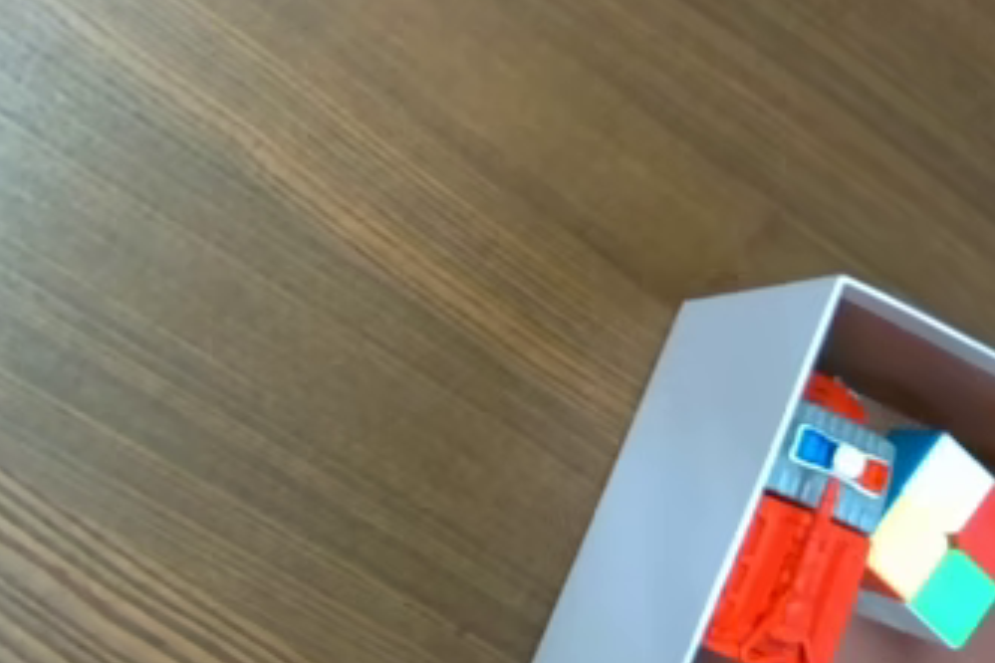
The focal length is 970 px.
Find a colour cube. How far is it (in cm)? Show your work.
Location: (957, 536)
Endpoints: (913, 629), (975, 461)
Size in pixels = √((975 − 913)² + (629 − 461)²) = 179 px
True size ≈ 5.7 cm
Depth = focal length × true size / size in pixels = 970 × 5.7 / 179 = 30.9 cm
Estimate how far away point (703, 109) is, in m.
0.343
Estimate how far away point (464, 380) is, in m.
0.327
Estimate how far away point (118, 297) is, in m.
0.308
